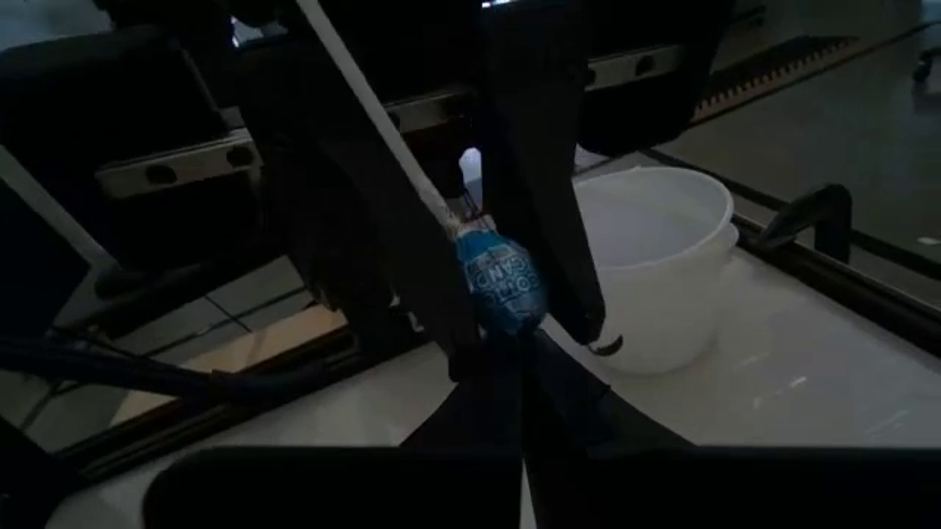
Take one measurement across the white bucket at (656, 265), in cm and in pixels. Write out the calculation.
Real size ≈ 16.7 cm
Opposite edges: (651, 167), (674, 369)
Size in the image = √((674 - 651)² + (369 - 167)²) = 203 px
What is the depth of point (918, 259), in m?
1.465
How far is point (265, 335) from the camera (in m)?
0.618
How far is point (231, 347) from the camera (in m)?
0.625
